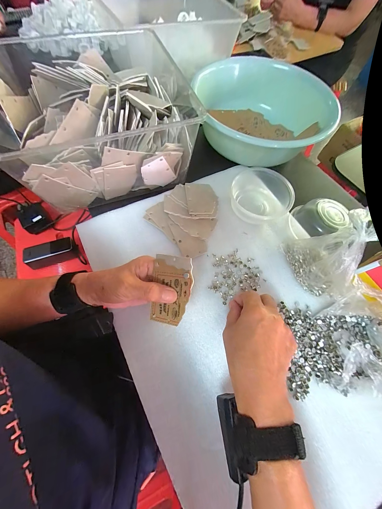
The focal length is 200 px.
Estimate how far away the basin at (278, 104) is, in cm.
44.0
